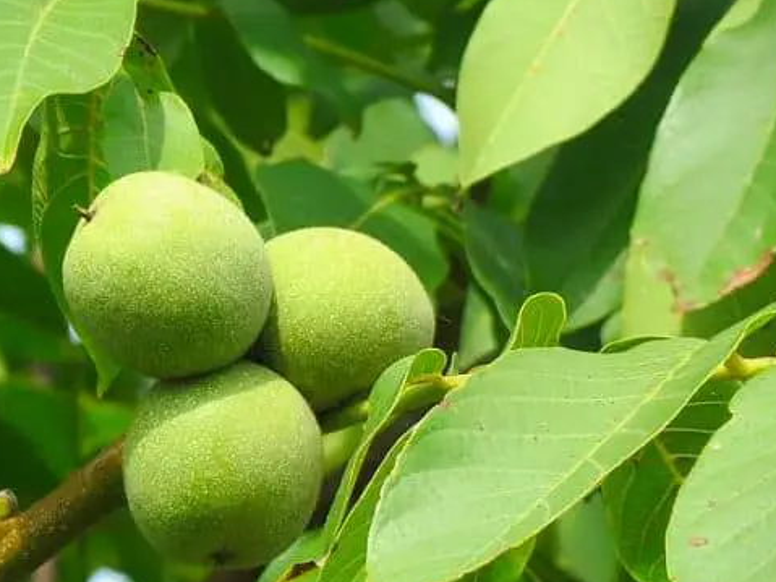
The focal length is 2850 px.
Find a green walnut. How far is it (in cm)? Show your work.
Position in the image: (167, 276)
Opposite edges: (86, 209), (250, 344)
Size in the image = sqrt((250 - 86)^2 + (344 - 209)^2) = 212 px
Actual size ≈ 4.3 cm
Depth = focal length * actual size / size in the image = 2850 * 4.3 / 212 = 57.8 cm
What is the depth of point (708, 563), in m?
0.503
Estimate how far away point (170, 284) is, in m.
0.579
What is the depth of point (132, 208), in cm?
58.4
